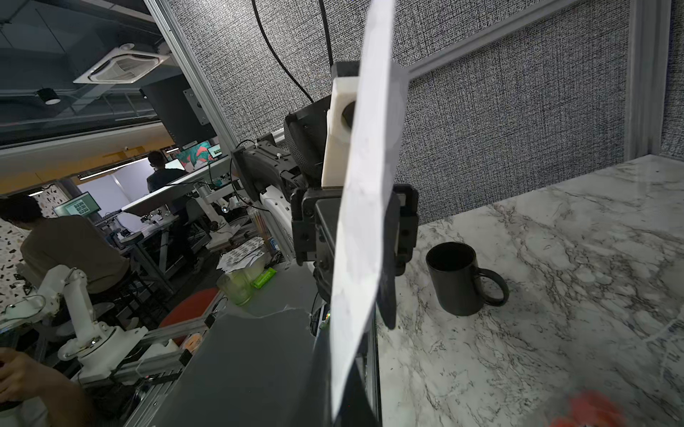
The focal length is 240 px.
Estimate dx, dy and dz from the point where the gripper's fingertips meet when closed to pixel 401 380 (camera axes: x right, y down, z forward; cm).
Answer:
(11.3, 21.9, 30.1)

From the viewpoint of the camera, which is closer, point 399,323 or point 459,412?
point 459,412

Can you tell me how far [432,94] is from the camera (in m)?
0.674

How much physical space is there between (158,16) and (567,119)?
1.148m

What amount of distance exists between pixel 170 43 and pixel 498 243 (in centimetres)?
100.1

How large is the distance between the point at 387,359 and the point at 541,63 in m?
0.766

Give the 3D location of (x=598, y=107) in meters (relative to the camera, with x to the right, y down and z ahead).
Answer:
(0.704, -0.247, 0.633)

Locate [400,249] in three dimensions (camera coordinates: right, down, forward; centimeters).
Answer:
(5.8, 3.4, 20.7)

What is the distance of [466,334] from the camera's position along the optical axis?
0.417 meters

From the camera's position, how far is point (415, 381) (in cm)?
38.8

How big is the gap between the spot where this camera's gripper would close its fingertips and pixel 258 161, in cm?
41.1

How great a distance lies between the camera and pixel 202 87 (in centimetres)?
72.0

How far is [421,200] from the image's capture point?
0.803 metres

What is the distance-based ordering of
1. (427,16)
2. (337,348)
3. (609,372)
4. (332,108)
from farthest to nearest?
(427,16) → (609,372) → (332,108) → (337,348)

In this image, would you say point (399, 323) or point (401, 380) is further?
point (399, 323)

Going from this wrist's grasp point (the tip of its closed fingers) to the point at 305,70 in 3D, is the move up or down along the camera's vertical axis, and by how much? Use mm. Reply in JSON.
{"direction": "up", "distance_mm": 413}

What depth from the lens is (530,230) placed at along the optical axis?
556 millimetres

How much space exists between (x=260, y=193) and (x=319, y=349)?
0.454 m

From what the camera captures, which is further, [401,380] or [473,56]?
[473,56]

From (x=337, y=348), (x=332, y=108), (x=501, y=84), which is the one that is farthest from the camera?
(x=501, y=84)

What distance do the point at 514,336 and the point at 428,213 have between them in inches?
18.47

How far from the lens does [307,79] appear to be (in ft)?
2.248

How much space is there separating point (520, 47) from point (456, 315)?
638mm

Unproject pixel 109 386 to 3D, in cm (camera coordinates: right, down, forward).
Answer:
(-69.9, 52.4, 74.7)

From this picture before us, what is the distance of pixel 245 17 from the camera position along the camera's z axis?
2.114 ft

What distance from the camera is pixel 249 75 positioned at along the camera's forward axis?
70.2 centimetres

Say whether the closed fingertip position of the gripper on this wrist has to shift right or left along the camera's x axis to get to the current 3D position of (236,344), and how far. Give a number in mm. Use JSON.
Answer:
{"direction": "left", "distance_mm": 259}
